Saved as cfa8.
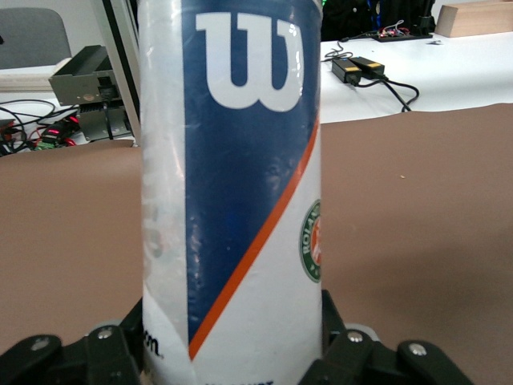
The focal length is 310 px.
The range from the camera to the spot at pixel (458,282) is 299mm.
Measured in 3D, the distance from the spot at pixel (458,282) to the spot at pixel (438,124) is 361mm.
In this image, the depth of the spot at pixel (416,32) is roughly 1121mm.
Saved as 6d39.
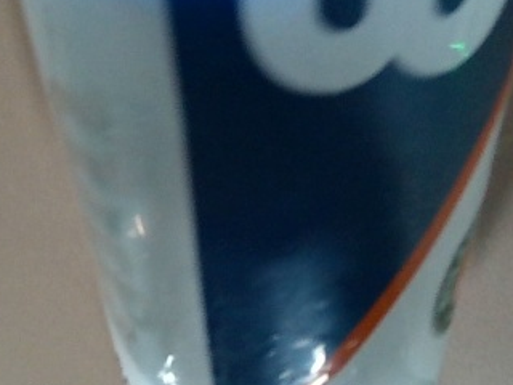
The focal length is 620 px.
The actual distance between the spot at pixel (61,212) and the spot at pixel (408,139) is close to 129mm.
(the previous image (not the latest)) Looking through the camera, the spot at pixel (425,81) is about 755mm away.
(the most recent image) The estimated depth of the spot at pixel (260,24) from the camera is 75mm.
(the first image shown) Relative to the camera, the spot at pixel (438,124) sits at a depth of 559mm.
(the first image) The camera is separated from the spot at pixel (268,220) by 96mm.
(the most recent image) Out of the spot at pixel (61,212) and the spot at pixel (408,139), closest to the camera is the spot at pixel (408,139).
